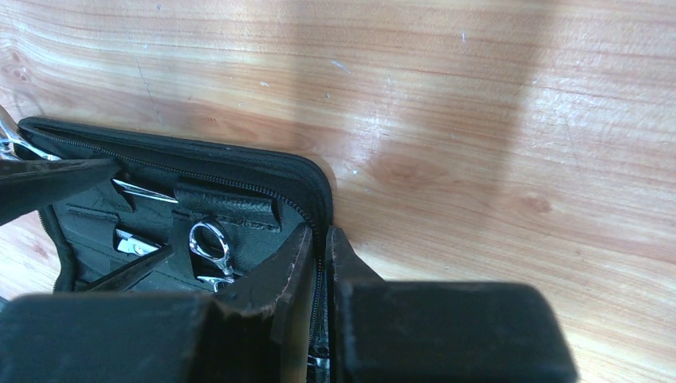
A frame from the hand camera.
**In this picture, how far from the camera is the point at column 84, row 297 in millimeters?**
34 millimeters from the camera.

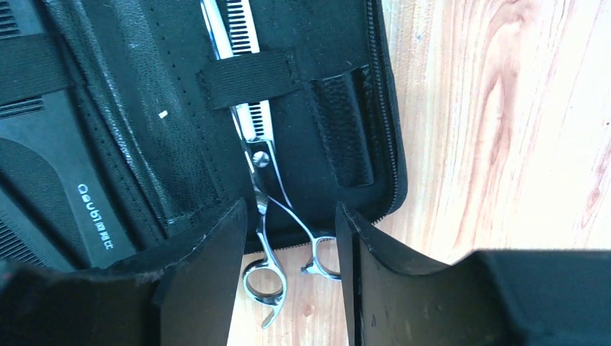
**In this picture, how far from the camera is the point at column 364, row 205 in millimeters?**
163 millimeters from the camera.

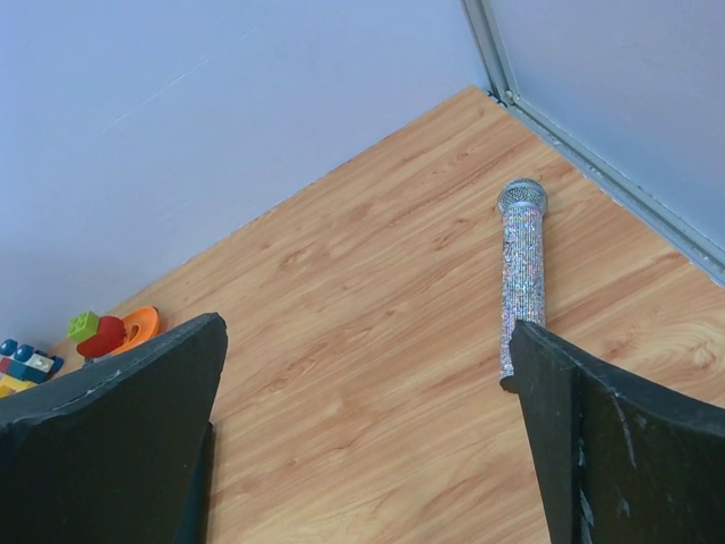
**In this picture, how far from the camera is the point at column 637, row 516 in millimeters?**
72 millimeters from the camera.

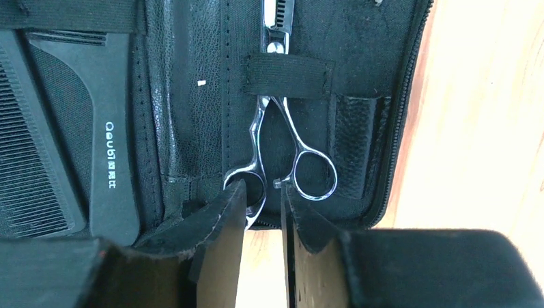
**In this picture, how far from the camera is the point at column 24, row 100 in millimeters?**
112 millimeters from the camera.

